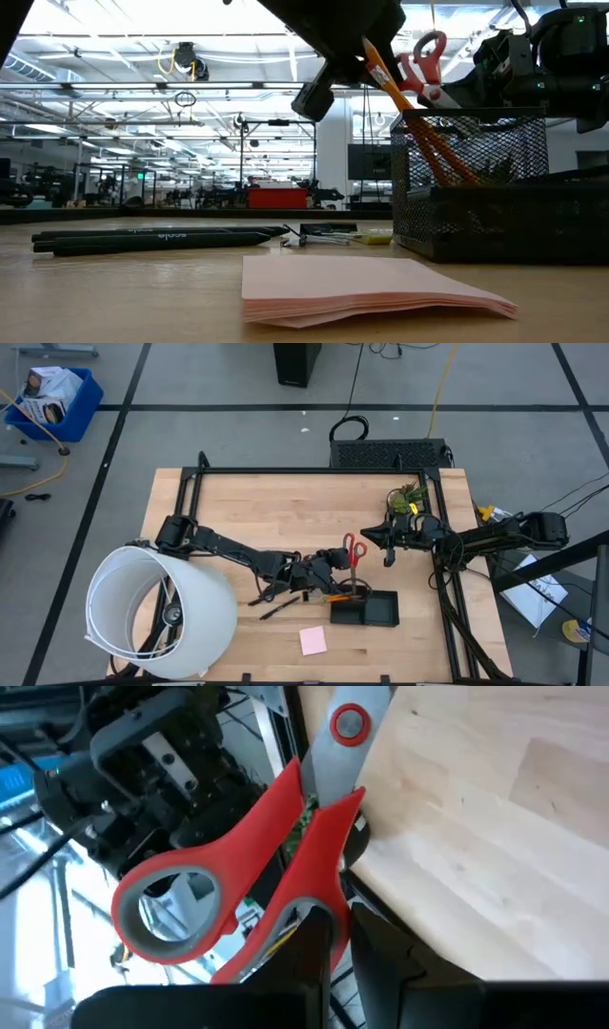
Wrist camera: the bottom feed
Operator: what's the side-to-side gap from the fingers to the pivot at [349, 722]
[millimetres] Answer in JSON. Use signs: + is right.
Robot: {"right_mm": 5}
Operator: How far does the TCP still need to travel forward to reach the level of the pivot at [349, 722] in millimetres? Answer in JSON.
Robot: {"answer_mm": 19}
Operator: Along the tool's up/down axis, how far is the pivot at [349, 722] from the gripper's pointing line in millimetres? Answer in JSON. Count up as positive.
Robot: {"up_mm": 64}
